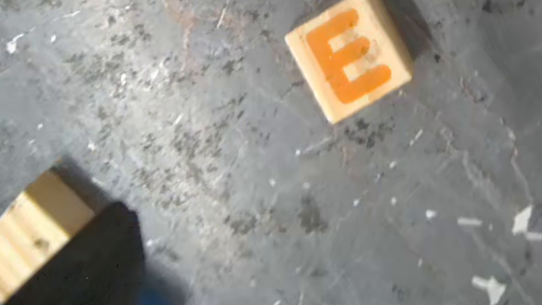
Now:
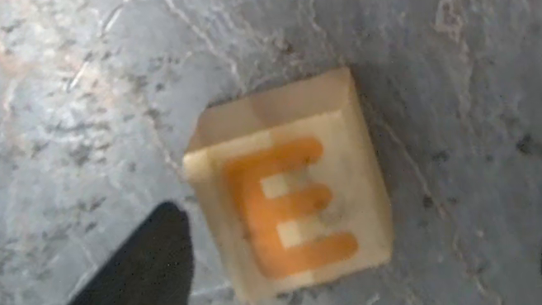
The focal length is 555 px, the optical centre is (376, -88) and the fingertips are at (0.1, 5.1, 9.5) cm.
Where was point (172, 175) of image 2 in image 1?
[282, 71]
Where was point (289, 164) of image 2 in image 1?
[341, 28]
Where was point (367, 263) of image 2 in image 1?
[399, 83]
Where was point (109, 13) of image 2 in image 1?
out of view
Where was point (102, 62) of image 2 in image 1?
[232, 7]
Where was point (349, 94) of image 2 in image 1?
out of view
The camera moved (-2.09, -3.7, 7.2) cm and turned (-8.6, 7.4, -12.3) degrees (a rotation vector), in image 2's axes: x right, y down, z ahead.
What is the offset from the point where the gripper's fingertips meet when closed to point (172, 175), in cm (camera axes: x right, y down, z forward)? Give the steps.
Same point in image 1: (282, 71)
Lens distortion: small
With the camera's turn undone = (282, 71) rotated by (8.6, -7.4, 12.3) degrees = (187, -43)
Shift in y = -43 − 175 = -218 px
Pixels from centre = -43 − (-88) = 45 px
Depth = (focal length × move down − pixels from centre × move ahead) / shift = (555 × (-3.7) − 45 × 7.2) / (-218) = (-2053.5 − 324) / (-218) = -2377.5 / (-218) = 10.9 cm
Right of the camera ≈ -4.0 cm
Down from the camera ≈ 4.8 cm
Offset = (right, down, depth) − fingertips = (-4.0, 4.8, 10.9) − (0.1, 5.1, 9.5) = (-4.1, -0.3, 1.4) cm
Would the fingertips close on that exact spot? maybe
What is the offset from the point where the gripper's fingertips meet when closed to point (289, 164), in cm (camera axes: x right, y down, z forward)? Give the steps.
Same point in image 1: (341, 28)
Lens distortion: small
With the camera's turn undone = (341, 28) rotated by (8.6, -7.4, 12.3) degrees = (255, -73)
Shift in y = -73 − 164 = -237 px
Pixels from centre = -73 − (-88) = 15 px
Depth = (focal length × move down − pixels from centre × move ahead) / shift = (555 × (-3.7) − 15 × 7.2) / (-237) = (-2053.5 − 108) / (-237) = -2161.5 / (-237) = 9.1 cm
Right of the camera ≈ -1.4 cm
Down from the camera ≈ 3.9 cm
Offset = (right, down, depth) − fingertips = (-1.4, 3.9, 9.1) − (0.1, 5.1, 9.5) = (-1.5, -1.2, -0.4) cm
Would the fingertips close on that exact spot? maybe
